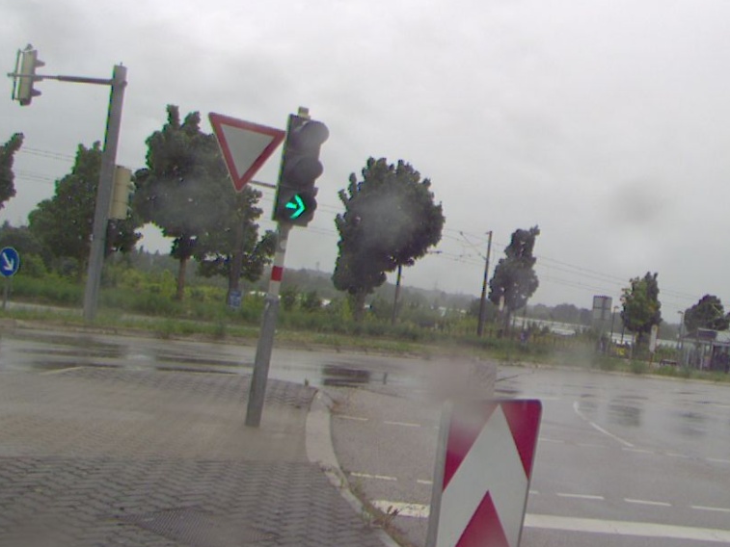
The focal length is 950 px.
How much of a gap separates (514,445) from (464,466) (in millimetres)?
2151

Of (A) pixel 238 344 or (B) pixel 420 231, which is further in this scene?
(B) pixel 420 231

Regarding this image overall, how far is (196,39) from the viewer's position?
10.2m

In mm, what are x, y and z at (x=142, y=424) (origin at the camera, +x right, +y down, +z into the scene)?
(-2132, 1436, 9832)

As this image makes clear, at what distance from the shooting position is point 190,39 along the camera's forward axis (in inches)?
403

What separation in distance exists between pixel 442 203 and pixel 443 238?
205 cm

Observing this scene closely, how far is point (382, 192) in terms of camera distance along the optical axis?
50319 millimetres

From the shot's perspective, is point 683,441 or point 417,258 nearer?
point 683,441

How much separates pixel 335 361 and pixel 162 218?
79.1 feet

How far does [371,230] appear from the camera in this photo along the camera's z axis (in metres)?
51.2

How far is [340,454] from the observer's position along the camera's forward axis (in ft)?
32.3

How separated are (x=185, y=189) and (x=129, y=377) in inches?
1272

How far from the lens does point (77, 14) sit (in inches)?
365

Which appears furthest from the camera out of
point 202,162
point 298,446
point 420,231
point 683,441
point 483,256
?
point 483,256

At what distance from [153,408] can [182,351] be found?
892 cm

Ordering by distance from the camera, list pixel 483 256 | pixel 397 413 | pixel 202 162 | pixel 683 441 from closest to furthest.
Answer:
pixel 397 413 → pixel 683 441 → pixel 202 162 → pixel 483 256

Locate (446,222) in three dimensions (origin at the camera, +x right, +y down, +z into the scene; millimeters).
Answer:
(4395, -2588, 51218)

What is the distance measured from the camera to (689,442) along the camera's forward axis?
15.6 metres

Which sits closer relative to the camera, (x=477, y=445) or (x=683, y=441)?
(x=477, y=445)

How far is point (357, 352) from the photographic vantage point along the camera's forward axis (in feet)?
84.8

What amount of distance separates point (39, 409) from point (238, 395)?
11.6 ft

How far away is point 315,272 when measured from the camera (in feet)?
34.5

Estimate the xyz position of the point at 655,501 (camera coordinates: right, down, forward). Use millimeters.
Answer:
(2958, 2248, 9327)
